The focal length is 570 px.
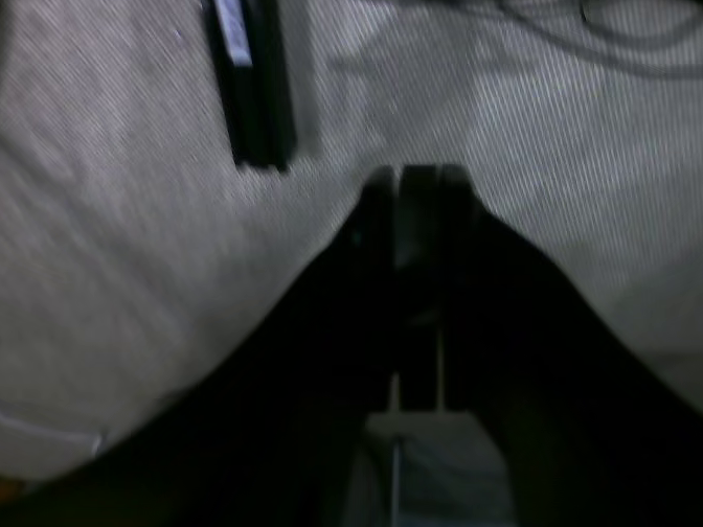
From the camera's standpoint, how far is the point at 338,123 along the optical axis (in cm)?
57.8

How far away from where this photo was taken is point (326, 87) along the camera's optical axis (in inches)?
21.81

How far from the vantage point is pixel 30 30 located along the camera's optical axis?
564 millimetres

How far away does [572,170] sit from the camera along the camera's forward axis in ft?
1.834

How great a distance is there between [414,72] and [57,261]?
501mm

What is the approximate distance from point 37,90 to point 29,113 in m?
0.030

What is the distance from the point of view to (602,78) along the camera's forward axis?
490 millimetres

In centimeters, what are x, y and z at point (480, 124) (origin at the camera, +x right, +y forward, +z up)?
(12.7, 54.6, 13.6)

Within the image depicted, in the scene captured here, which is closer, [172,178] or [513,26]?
[513,26]

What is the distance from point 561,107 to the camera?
0.517 metres

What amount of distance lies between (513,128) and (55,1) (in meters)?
0.417

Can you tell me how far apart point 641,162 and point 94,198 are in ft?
1.936

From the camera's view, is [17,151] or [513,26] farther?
[17,151]

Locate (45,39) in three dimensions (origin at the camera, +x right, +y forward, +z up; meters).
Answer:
(-0.267, 0.567, 0.202)

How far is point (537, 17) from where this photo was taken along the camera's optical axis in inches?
18.37

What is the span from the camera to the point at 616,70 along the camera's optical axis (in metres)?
0.483

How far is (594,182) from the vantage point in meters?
0.563

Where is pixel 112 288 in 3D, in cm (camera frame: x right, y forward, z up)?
(-28.8, 78.8, -2.9)

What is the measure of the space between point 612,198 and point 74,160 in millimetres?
568

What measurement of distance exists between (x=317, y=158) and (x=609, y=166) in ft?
0.991
